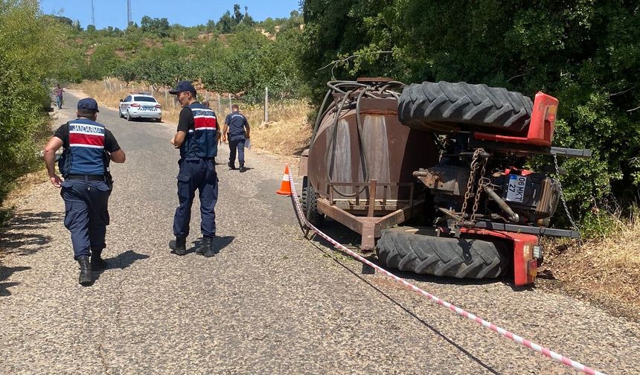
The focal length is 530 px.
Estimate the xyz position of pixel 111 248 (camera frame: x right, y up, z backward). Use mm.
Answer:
(-2601, -765, -6586)

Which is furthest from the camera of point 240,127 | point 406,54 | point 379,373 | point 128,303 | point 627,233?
point 240,127

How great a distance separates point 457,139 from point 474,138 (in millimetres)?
561

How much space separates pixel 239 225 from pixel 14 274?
3150 millimetres

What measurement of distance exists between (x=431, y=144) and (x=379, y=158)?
2.34 ft

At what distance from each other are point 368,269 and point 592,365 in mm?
2539

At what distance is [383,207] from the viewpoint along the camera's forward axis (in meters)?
6.27

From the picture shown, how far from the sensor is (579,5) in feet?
20.8

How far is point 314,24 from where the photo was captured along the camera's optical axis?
52.2 ft

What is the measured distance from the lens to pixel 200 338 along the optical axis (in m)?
4.10

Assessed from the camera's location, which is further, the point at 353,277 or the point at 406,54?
the point at 406,54

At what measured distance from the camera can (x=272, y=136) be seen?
69.1 ft

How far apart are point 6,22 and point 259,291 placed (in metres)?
14.2

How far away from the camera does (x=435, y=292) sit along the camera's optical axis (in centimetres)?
511

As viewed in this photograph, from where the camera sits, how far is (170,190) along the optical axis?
10727 millimetres

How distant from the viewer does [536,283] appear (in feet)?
17.9

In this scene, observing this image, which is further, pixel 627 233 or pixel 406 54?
pixel 406 54

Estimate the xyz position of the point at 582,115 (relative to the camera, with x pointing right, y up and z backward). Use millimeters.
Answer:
(3003, 822, -6051)

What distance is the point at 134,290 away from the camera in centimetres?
514

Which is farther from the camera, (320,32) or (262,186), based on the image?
(320,32)

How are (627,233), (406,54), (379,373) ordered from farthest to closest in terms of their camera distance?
(406,54) > (627,233) > (379,373)

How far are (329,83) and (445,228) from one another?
9.60ft

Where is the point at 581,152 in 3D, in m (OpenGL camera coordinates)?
(2.47, 0.33, -4.99)
